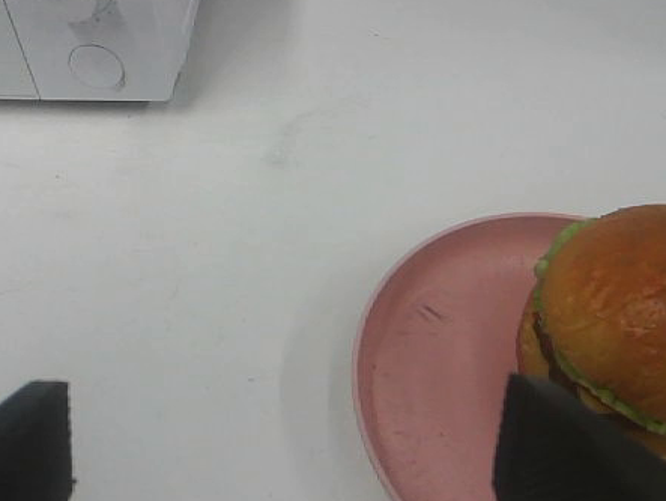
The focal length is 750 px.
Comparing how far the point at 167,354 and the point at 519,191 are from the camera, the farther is the point at 519,191.
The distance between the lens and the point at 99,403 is 38.8 centimeters.
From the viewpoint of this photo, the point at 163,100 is 51.2 centimeters away.
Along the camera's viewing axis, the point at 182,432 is 38.0 centimeters out.
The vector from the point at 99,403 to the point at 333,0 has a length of 38.7 centimeters.
